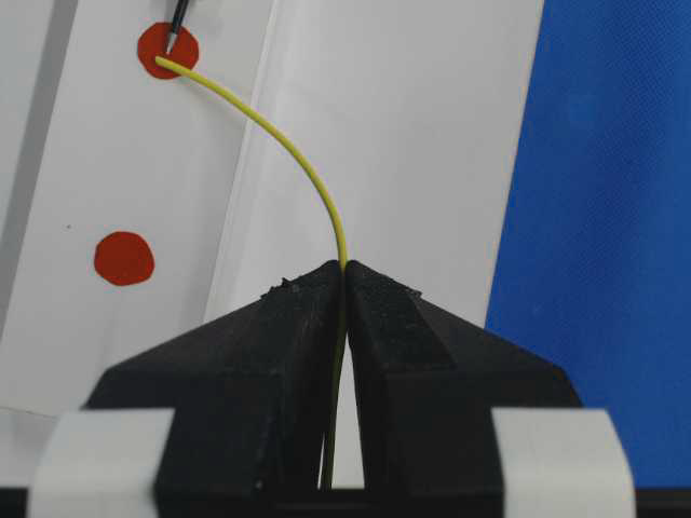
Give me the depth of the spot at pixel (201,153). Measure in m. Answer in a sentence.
The distance between the lens and the spot at pixel (201,153) is 0.197 m.
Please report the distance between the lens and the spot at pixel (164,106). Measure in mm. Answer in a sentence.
In this image, the depth of the spot at pixel (164,106) is roughly 195 mm.
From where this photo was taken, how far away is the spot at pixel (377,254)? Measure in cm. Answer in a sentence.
From the lens, the spot at pixel (377,254) is about 22.6 cm away.
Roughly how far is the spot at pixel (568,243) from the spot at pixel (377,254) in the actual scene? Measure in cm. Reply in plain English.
Straight-line distance, the spot at pixel (568,243) to the spot at pixel (377,254): 6.5 cm.
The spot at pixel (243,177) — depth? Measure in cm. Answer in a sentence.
The spot at pixel (243,177) sits 21.5 cm from the camera.
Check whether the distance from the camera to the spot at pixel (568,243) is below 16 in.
yes
